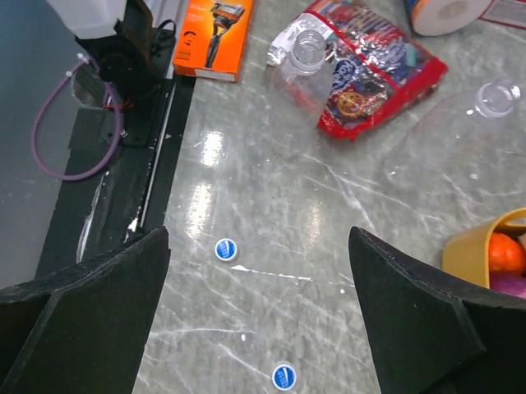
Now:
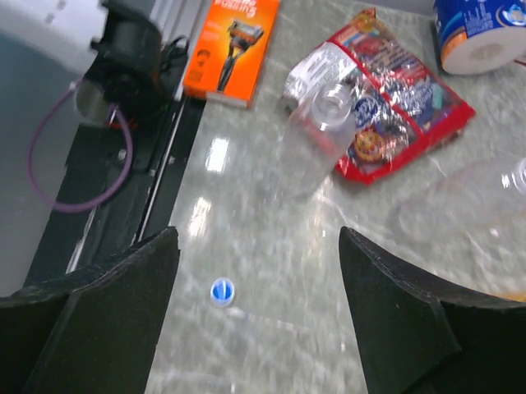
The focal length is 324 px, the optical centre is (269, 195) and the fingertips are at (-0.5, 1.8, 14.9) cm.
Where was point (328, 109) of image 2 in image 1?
[303, 55]
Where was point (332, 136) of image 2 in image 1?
[311, 87]
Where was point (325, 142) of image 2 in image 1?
[306, 95]
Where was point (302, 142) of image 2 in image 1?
[285, 101]
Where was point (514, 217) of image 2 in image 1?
[482, 141]
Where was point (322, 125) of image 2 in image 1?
[301, 73]
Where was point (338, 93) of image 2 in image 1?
[311, 39]
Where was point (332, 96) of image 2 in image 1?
[306, 42]
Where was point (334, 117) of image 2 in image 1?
[310, 63]
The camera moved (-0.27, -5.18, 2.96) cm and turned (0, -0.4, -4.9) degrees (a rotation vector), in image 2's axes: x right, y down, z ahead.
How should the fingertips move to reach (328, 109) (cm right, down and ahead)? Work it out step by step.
Same point in image 1: (303, 55)
Lens distortion: small
Corrected for the turn = (303, 55) rotated by (0, 0.4, 4.9) degrees = (317, 58)
Disparity in y = 58 − 109 = -51 px
Pixels from centre = 58 − 195 = -137 px
Depth = (focal length × move down − pixels from centre × move ahead) ÷ disparity = (324 × (-5.18) − (-137) × 2.96) ÷ (-51) = (-1678.32 − (-405.52)) ÷ (-51) = -1272.8 ÷ (-51) = 25.0 cm
Right of the camera = (x − centre x) × depth ÷ focal length = (328 − 269) × 25.0 ÷ 324 = 4.6 cm
Down from the camera = (y − centre y) × depth ÷ focal length = (109 − 195) × 25.0 ÷ 324 = -6.6 cm
Offset = (right, down, depth) − fingertips = (4.6, -6.6, 25.0) − (-0.5, 1.8, 14.9) = (5.1, -8.4, 10.1) cm
Would the fingertips close on that exact spot? no
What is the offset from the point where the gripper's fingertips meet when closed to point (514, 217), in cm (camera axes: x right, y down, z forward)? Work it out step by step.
Same point in image 1: (482, 141)
Lens distortion: small
Corrected for the turn = (482, 141) rotated by (0, 0.4, 4.9) degrees = (489, 159)
Disparity in y = 159 − 217 = -58 px
Pixels from centre = 159 − 195 = -36 px
Depth = (focal length × move down − pixels from centre × move ahead) ÷ disparity = (324 × (-5.18) − (-36) × 2.96) ÷ (-58) = (-1678.32 − (-106.56)) ÷ (-58) = -1571.76 ÷ (-58) = 27.1 cm
Right of the camera ≈ 20.8 cm
Down from the camera ≈ 1.9 cm
Offset = (right, down, depth) − fingertips = (20.8, 1.9, 27.1) − (-0.5, 1.8, 14.9) = (21.3, 0.1, 12.2) cm
Would the fingertips close on that exact spot? no
